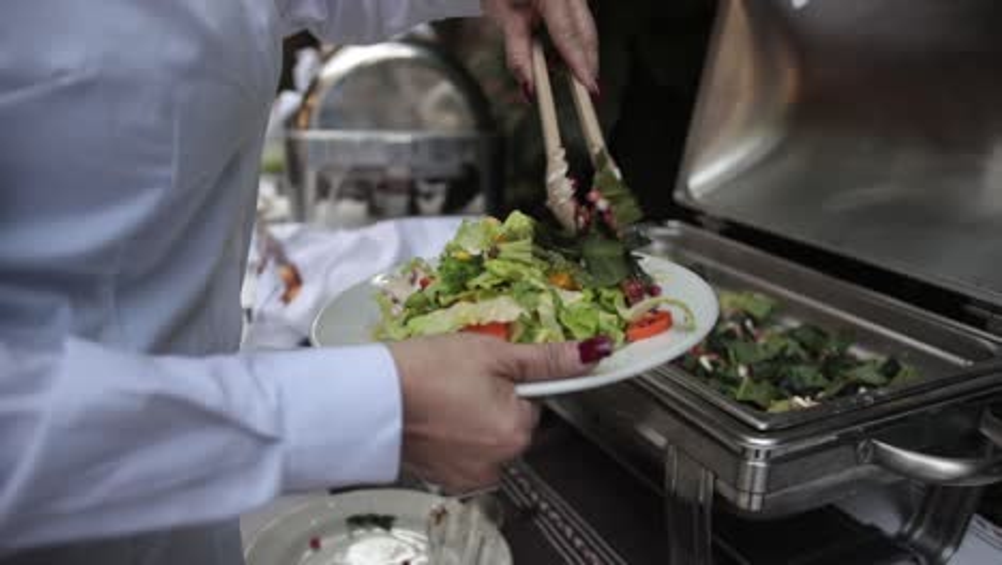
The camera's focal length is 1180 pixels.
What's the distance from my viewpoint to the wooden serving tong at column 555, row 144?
96.1 cm.
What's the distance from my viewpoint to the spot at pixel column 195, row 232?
83.2 cm.
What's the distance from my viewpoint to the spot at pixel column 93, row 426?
68.4 cm.
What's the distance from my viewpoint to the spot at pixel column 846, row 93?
133.8 cm.
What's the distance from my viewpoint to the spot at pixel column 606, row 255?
95.0 cm.
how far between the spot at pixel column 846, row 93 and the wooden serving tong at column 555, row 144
52.2 cm.
